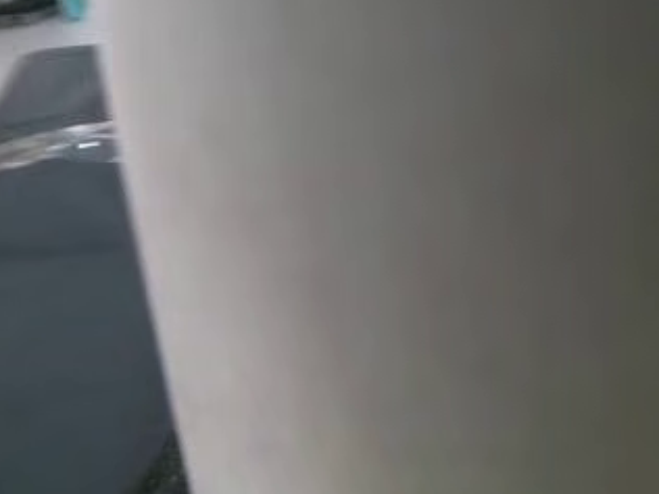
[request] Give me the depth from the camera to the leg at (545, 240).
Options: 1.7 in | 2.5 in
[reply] 1.7 in
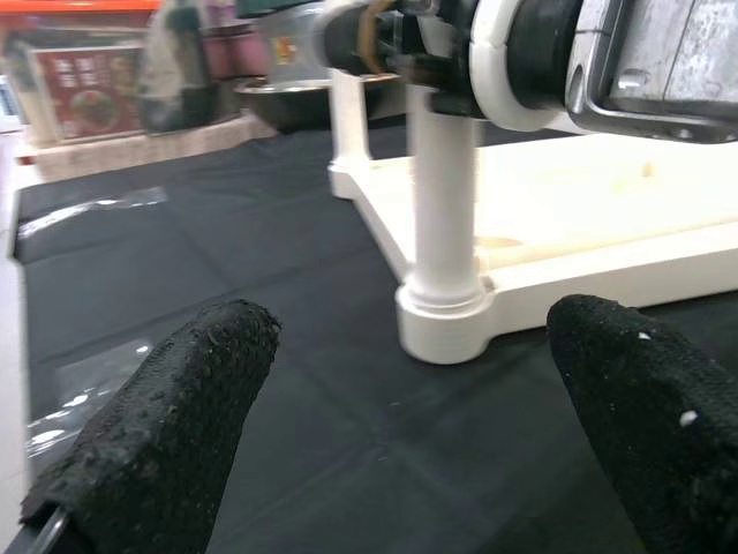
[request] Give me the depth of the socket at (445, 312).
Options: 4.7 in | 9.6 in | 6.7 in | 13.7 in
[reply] 9.6 in
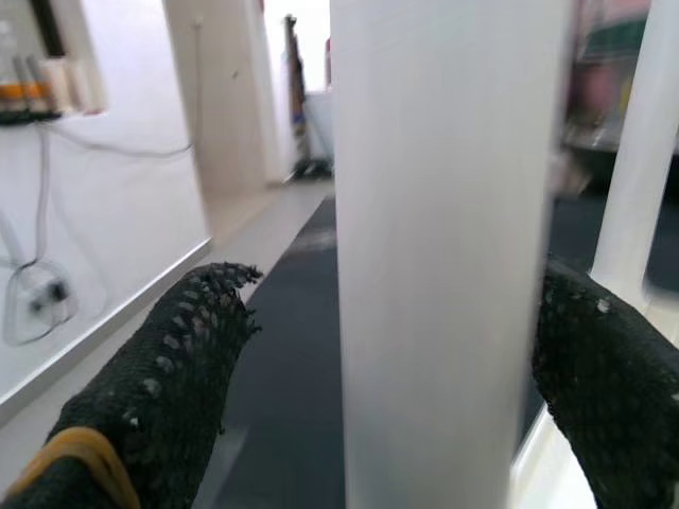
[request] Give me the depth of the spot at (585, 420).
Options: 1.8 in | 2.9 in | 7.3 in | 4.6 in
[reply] 2.9 in
